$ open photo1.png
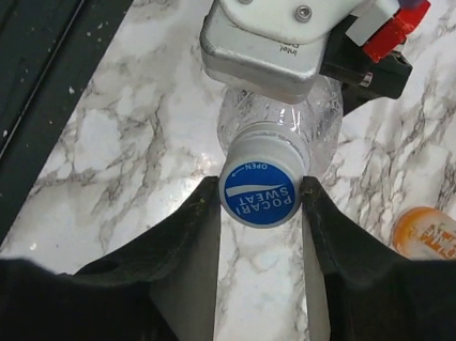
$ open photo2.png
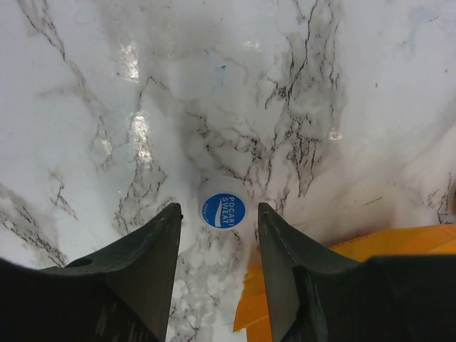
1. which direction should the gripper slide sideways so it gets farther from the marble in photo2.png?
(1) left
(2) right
1
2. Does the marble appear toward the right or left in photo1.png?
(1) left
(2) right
1
